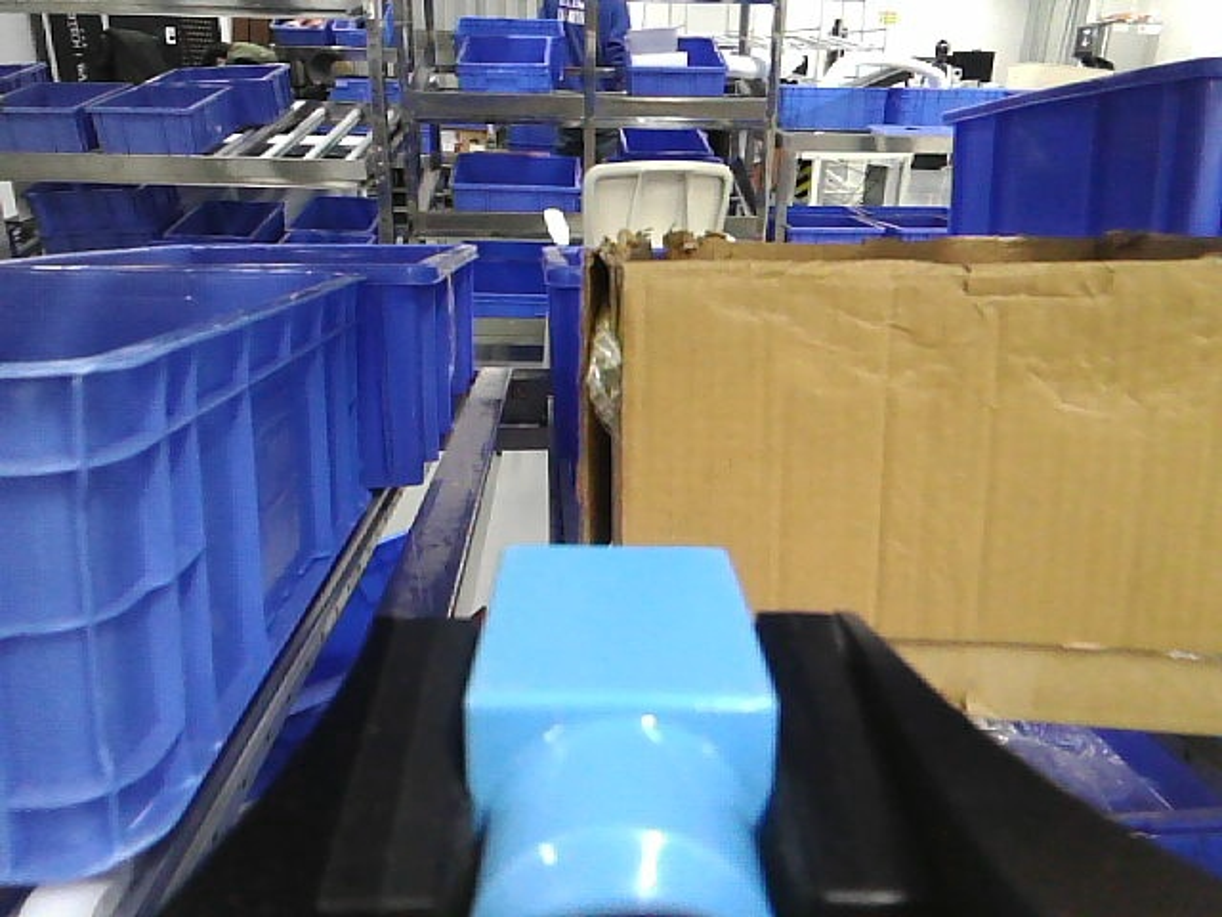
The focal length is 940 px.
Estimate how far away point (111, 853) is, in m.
0.302
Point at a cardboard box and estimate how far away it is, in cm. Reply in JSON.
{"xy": [917, 440], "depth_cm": 38.5}
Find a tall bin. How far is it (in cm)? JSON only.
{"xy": [174, 554], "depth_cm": 32.5}
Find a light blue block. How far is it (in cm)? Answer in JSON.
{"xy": [621, 717], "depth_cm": 8.7}
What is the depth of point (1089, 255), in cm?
62.9
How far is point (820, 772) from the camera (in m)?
0.084
